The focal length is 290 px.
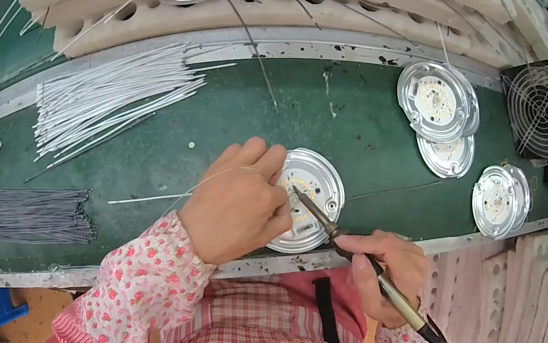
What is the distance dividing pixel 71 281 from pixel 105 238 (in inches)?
3.00

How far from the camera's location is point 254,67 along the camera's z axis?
0.978 ft

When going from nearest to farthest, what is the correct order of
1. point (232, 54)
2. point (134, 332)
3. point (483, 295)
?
point (134, 332) < point (232, 54) < point (483, 295)

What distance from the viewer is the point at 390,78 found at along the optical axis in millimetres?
319

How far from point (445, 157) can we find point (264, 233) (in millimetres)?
255

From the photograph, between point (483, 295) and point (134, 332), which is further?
point (483, 295)

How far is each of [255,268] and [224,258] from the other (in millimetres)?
73

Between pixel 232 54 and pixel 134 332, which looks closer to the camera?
pixel 134 332

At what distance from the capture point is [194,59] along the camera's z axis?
0.28m

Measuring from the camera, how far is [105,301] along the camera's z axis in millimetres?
195

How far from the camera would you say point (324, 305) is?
397 mm

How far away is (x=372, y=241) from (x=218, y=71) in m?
0.23

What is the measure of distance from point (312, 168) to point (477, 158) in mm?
254

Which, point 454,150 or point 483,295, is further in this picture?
point 483,295

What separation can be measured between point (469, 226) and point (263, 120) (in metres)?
0.32

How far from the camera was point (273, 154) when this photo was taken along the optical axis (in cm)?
25.7

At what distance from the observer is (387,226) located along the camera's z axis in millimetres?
308

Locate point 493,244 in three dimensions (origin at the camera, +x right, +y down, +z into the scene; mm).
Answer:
(596, 164, 583)

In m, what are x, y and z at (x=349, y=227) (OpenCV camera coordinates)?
(0.083, 0.060, 0.300)

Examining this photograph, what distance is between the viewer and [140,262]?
0.19 m

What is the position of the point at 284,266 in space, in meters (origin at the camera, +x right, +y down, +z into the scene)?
(0.011, 0.099, 0.289)

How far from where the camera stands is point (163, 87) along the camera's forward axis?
0.28 meters

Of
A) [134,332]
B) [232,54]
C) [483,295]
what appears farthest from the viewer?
[483,295]
